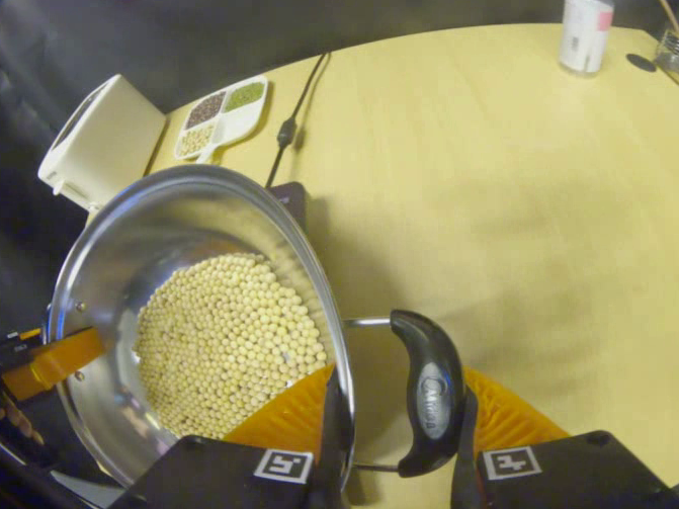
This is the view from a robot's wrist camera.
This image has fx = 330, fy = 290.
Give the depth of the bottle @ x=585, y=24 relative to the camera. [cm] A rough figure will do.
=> around 19 centimetres
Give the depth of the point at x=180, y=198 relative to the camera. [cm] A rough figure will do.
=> around 20 centimetres
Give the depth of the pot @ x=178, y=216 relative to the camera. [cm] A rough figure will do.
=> around 22 centimetres
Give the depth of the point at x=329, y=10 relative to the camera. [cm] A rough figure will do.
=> around 36 centimetres
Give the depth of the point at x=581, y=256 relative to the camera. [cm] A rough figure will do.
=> around 22 centimetres
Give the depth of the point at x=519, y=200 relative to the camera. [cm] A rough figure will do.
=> around 26 centimetres
